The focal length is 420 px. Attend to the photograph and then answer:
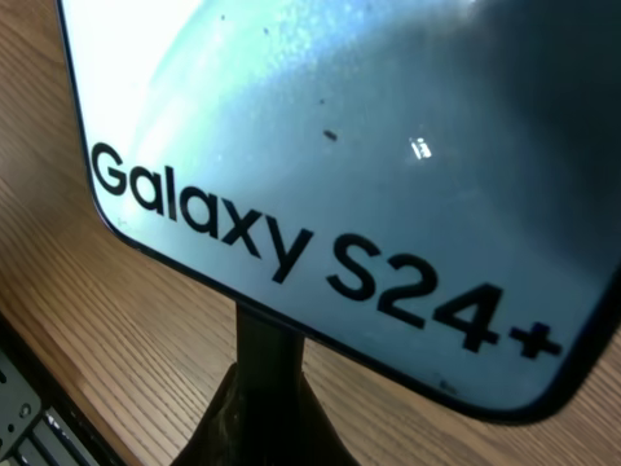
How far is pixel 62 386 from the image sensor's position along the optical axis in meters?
0.319

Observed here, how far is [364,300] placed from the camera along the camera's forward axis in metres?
0.049

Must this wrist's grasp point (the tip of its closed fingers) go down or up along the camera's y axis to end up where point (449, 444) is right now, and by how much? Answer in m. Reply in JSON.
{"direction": "down", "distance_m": 0.097}

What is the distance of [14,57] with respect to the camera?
0.353m

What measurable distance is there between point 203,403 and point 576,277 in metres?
0.301

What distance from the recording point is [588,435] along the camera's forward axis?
0.254 meters

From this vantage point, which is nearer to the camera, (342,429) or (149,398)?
(342,429)

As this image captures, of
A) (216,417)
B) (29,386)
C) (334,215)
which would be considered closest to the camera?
(334,215)

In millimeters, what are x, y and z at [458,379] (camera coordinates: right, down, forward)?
(16, 16, 48)

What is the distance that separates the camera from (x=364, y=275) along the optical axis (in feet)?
0.158

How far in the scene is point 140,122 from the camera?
0.184 feet

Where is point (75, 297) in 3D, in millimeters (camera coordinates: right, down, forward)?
(-189, 52, 323)

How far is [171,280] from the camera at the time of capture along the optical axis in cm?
30.9

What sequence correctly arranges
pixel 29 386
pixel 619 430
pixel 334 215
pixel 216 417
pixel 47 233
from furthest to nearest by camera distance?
pixel 47 233, pixel 29 386, pixel 619 430, pixel 216 417, pixel 334 215

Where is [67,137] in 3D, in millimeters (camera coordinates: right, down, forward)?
(-204, -80, 336)

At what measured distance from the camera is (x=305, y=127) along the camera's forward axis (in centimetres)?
4.5

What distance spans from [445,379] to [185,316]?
0.281m

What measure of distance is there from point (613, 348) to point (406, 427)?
0.421 ft

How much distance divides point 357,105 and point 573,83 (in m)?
0.018

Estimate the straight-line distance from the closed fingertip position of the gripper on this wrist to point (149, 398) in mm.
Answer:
255

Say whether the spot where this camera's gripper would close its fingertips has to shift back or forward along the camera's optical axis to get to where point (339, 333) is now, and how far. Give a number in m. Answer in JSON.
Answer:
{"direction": "back", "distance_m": 0.042}

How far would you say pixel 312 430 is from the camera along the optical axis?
0.209ft

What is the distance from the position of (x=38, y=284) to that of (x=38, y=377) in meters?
0.074

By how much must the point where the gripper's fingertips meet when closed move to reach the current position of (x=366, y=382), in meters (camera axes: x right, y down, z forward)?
(0.044, 0.063, 0.184)

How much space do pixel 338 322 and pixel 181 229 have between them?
0.086ft

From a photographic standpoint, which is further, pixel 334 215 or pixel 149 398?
pixel 149 398

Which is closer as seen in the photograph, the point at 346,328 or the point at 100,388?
the point at 346,328
